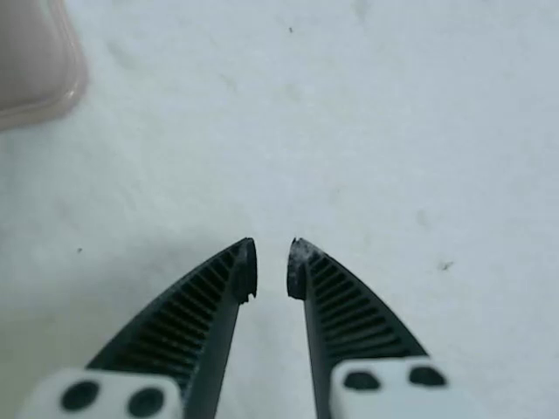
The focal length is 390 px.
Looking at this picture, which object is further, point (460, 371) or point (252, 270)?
point (460, 371)

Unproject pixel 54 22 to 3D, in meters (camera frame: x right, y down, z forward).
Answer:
(-0.092, -0.074, 0.154)

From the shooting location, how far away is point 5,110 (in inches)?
5.79

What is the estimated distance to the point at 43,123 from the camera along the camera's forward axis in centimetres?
15.9

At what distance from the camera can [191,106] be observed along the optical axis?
0.175 metres

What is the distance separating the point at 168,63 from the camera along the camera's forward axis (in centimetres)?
17.6

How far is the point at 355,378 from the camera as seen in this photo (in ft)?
0.256

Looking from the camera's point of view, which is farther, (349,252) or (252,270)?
(349,252)

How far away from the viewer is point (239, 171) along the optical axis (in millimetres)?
177

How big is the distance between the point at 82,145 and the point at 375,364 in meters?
0.142

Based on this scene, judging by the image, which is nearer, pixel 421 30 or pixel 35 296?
pixel 35 296

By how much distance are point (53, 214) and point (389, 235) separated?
14.6 centimetres

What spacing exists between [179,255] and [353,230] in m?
0.080

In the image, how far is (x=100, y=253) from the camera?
0.513ft

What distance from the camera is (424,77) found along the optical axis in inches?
8.34

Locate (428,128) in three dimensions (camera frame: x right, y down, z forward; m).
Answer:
(0.074, -0.043, 0.208)

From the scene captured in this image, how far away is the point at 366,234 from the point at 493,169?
0.279 feet

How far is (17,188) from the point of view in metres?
0.153

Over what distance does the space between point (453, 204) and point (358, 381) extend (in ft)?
0.495

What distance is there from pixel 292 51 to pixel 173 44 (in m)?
0.056

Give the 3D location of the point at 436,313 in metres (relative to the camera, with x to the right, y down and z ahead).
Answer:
(0.072, 0.051, 0.193)
